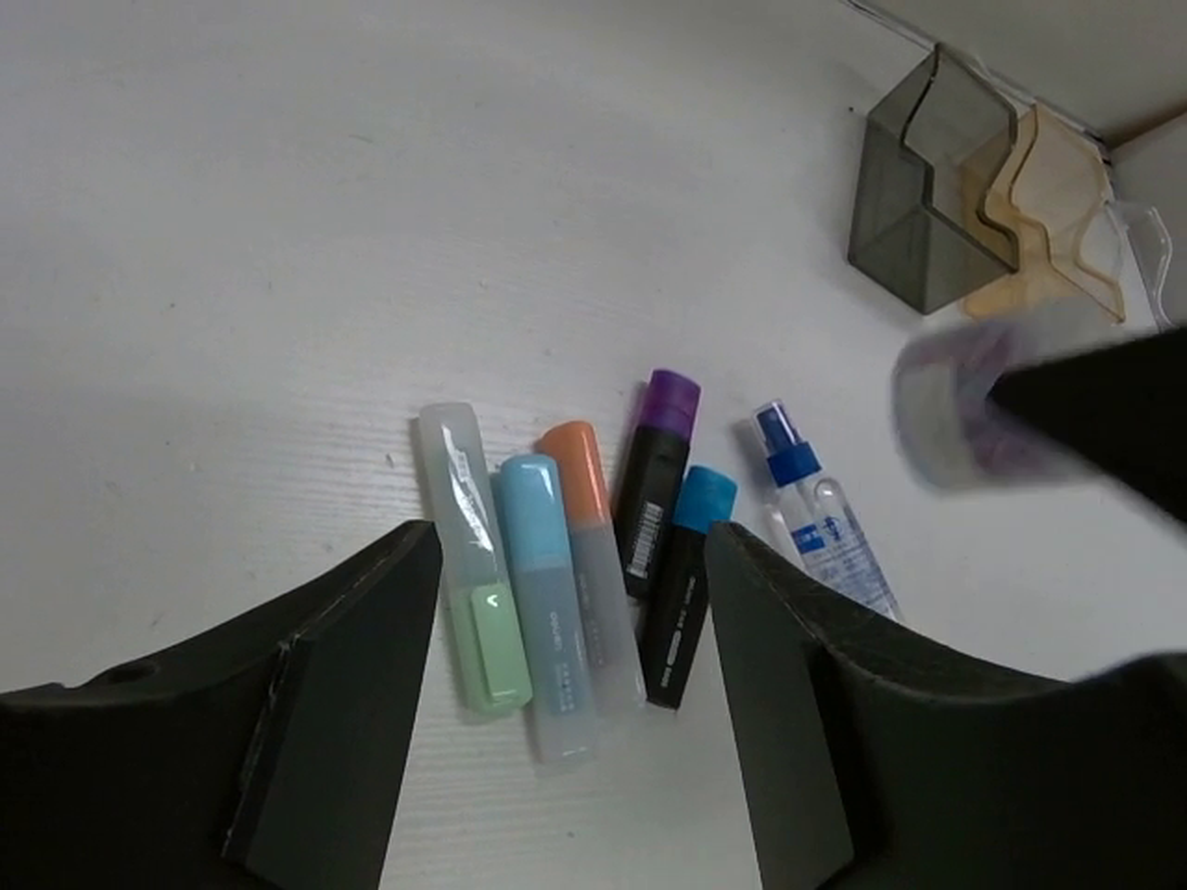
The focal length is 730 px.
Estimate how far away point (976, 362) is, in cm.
22.4
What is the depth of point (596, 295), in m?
0.35
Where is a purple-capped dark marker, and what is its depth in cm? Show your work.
Location: (657, 455)
Edges: (621, 479), (677, 493)
Size in the image = √((677 - 621)² + (493 - 479)²) = 58 px
Actual size ≈ 2.5 cm
Depth = focal length · actual size / size in the image = 730 · 2.5 / 58 = 31.5 cm
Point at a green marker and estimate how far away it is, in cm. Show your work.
Location: (479, 601)
Edges: (440, 405), (503, 712)
Size in the image = √((503 - 440)² + (712 - 405)²) = 313 px
Actual size ≈ 11.8 cm
Depth = focal length · actual size / size in the image = 730 · 11.8 / 313 = 27.5 cm
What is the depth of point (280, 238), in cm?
28.6
